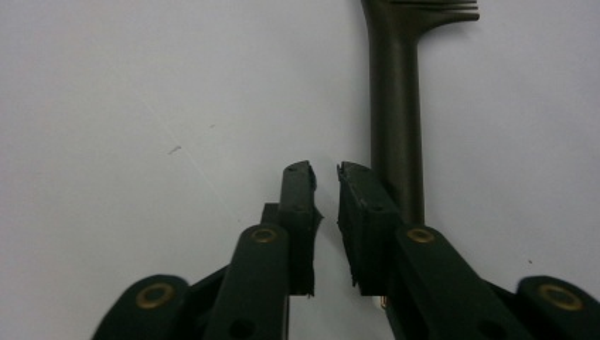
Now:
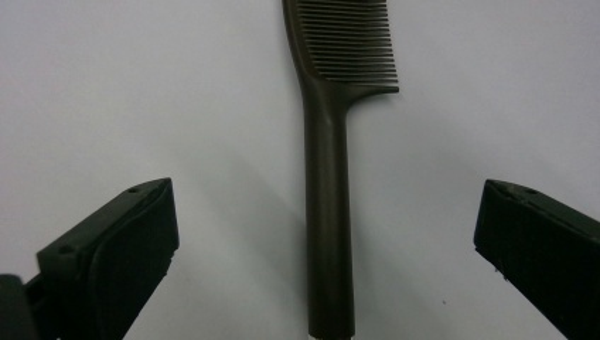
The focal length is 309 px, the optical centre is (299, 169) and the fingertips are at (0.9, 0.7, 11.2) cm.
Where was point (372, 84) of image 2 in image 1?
[449, 11]
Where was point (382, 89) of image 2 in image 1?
[460, 17]
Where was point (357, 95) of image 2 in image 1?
[431, 23]
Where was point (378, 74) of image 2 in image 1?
[455, 1]
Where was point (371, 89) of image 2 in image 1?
[447, 17]
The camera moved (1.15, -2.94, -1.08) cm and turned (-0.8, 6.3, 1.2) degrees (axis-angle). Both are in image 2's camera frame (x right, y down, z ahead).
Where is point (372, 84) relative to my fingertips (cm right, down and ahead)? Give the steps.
In image 1: (449, 11)
Lens distortion: small
With the camera's turn undone = (449, 11) rotated by (0.8, -6.3, -1.2) degrees = (407, 10)
Shift in y = 10 − 84 = -74 px
Pixels from centre = 10 − 169 = -159 px
Depth = (focal length × move down − pixels from centre × move ahead) / shift = (309 × (-2.94) − (-159) × (-1.08)) / (-74) = (-908.46 − 171.72) / (-74) = -1080.18 / (-74) = 14.6 cm
Right of the camera = (x − centre x) × depth / focal length = (372 − 299) × 14.6 / 309 = 3.4 cm
Down from the camera = (y − centre y) × depth / focal length = (84 − 169) × 14.6 / 309 = -4.0 cm
Offset = (right, down, depth) − fingertips = (3.4, -4.0, 14.6) − (0.9, 0.7, 11.2) = (2.5, -4.7, 3.4) cm
Is that point where the fingertips would close? no
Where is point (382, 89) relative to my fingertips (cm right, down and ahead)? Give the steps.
In image 1: (460, 17)
Lens distortion: small
With the camera's turn undone = (460, 17) rotated by (0.8, -6.3, -1.2) degrees = (417, 16)
Shift in y = 16 − 89 = -73 px
Pixels from centre = 16 − 169 = -153 px
Depth = (focal length × move down − pixels from centre × move ahead) / shift = (309 × (-2.94) − (-153) × (-1.08)) / (-73) = (-908.46 − 165.24) / (-73) = -1073.7 / (-73) = 14.7 cm
Right of the camera = (x − centre x) × depth / focal length = (382 − 299) × 14.7 / 309 = 3.9 cm
Down from the camera = (y − centre y) × depth / focal length = (89 − 169) × 14.7 / 309 = -3.8 cm
Offset = (right, down, depth) − fingertips = (3.9, -3.8, 14.7) − (0.9, 0.7, 11.2) = (3.0, -4.5, 3.5) cm
Is that point where the fingertips would close? no
